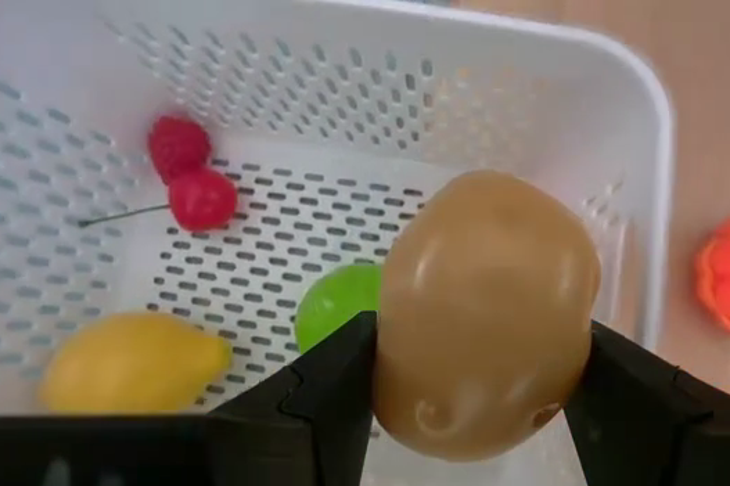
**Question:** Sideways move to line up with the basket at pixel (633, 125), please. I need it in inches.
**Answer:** Right: 1.8 inches

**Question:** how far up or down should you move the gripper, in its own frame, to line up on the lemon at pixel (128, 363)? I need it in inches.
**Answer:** Down: 1.1 inches

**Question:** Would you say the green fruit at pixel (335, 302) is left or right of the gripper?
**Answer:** Left

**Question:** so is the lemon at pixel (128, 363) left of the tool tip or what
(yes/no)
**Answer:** Yes

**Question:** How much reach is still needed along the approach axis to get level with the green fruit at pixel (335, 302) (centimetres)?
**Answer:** Approx. 3.1 centimetres

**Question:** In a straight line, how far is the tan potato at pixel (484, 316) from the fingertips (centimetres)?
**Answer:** Approx. 3.9 centimetres

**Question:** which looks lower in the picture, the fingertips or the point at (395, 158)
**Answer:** The fingertips

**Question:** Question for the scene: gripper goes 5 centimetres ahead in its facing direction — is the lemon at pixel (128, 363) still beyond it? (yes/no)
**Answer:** No

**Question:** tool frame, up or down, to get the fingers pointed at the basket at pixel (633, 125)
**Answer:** Up

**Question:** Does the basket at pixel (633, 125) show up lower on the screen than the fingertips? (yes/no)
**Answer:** No

